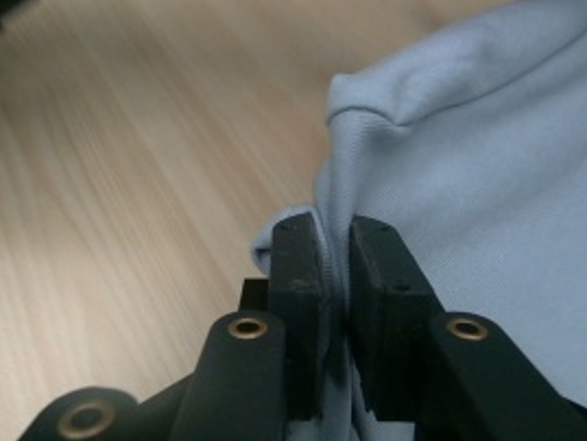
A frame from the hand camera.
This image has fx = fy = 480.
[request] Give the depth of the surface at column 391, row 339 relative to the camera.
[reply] I'd estimate 7.5 centimeters.
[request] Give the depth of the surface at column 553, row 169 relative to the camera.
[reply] I'd estimate 16.2 centimeters.
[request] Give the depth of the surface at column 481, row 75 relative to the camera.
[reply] I'd estimate 16.1 centimeters.
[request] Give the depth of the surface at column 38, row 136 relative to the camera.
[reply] I'd estimate 17.5 centimeters.
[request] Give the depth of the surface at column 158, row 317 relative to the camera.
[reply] I'd estimate 14.3 centimeters.
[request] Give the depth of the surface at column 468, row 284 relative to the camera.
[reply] I'd estimate 13.6 centimeters.
